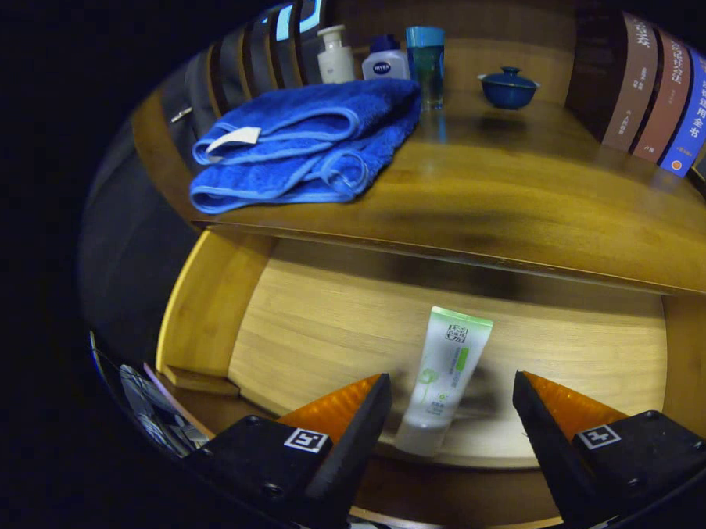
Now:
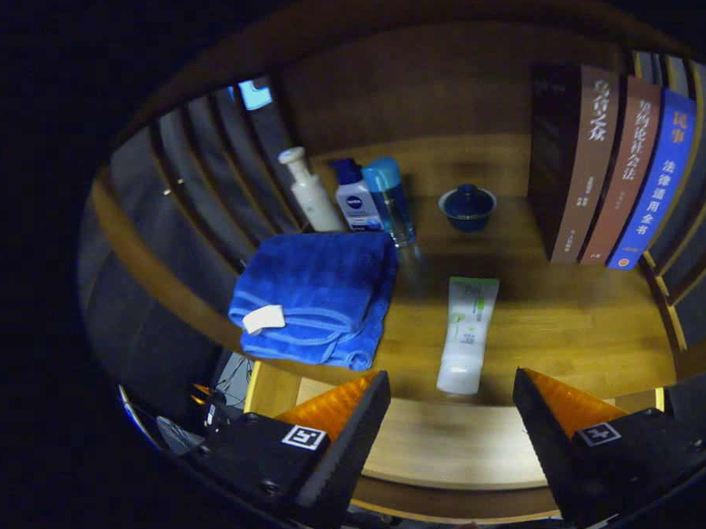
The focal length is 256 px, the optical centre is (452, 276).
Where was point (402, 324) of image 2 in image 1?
[417, 157]
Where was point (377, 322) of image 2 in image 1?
[387, 146]
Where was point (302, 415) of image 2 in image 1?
on the gripper
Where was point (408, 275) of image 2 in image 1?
[433, 129]
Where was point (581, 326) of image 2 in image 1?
[652, 202]
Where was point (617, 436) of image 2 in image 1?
on the gripper
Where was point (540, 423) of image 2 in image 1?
on the gripper
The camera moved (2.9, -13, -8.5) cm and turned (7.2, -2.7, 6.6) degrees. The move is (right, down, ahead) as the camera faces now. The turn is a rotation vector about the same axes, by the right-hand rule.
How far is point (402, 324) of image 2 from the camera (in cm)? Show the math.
In image 1: (417, 157)
Lens distortion: too large to triangulate
Depth ~ 26.8 cm
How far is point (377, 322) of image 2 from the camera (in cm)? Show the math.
In image 1: (387, 146)
Lens distortion: too large to triangulate
Depth ~ 25.5 cm
